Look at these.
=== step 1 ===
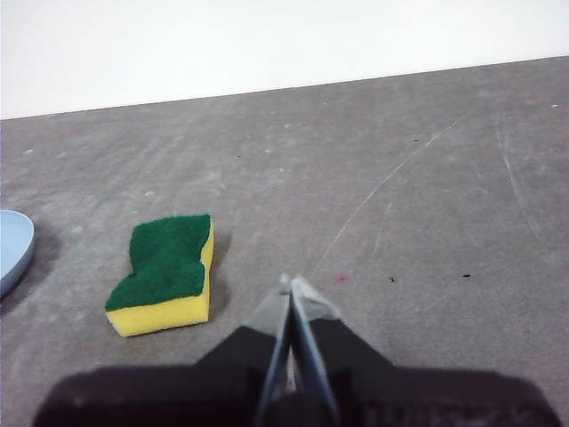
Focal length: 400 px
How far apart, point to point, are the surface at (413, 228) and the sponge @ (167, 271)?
207 mm
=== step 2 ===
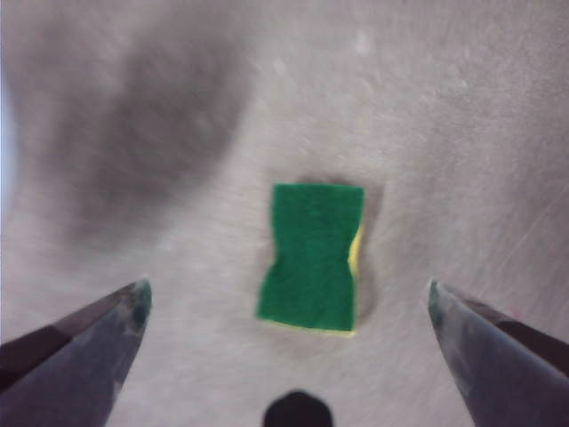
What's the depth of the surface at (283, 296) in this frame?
273 mm
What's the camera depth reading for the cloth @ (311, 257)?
273 mm
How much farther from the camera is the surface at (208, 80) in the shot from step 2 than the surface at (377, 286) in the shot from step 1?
75 mm
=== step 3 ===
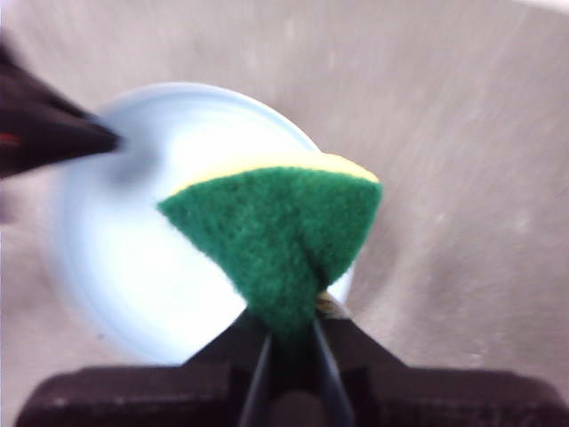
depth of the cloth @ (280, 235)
97 mm
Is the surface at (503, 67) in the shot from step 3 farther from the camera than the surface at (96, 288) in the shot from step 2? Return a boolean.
True
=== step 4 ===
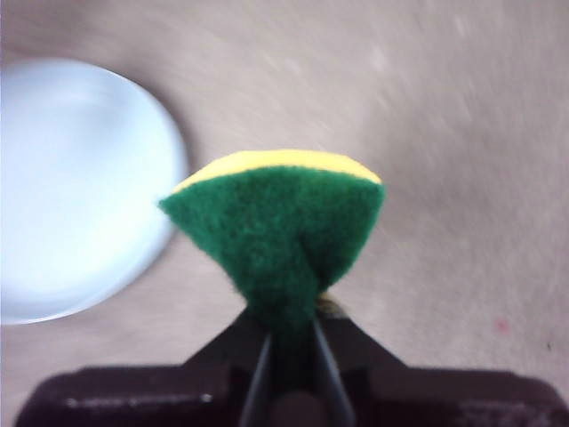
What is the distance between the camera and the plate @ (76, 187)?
312 mm
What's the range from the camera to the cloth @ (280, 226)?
98 mm
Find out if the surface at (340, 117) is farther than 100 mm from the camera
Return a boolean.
True
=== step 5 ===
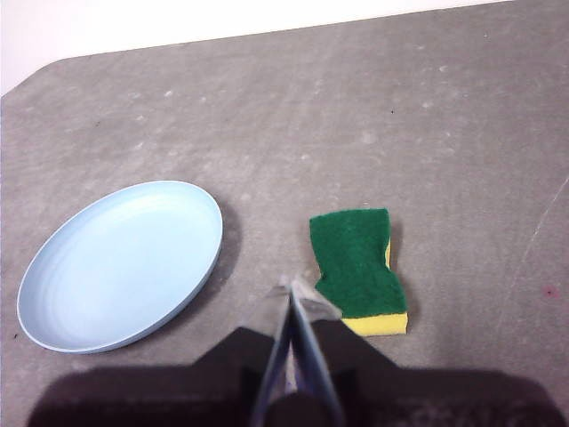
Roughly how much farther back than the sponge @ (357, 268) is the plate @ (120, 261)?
104 mm
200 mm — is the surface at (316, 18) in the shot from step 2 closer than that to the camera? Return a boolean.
False
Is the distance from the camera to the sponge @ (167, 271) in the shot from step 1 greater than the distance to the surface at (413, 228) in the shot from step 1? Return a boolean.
False
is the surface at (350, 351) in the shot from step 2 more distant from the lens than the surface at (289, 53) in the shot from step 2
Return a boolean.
False
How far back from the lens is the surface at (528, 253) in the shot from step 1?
304 mm
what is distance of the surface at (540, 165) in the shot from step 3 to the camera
403 mm
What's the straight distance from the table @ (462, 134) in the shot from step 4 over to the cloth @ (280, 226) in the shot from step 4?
286 mm
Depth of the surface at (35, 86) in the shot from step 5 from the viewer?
839 mm
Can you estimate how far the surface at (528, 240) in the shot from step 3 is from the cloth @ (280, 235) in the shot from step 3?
345 mm
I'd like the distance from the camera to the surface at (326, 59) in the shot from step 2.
352 mm
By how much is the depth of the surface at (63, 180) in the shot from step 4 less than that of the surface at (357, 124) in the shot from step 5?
172 mm
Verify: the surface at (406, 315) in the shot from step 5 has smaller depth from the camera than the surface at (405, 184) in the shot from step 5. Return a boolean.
True
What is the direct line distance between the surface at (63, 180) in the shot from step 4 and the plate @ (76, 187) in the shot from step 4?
12 mm
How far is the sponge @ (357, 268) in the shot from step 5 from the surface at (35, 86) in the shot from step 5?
850 mm
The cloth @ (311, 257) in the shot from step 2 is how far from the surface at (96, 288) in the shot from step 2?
191 mm
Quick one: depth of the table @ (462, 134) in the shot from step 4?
334 mm
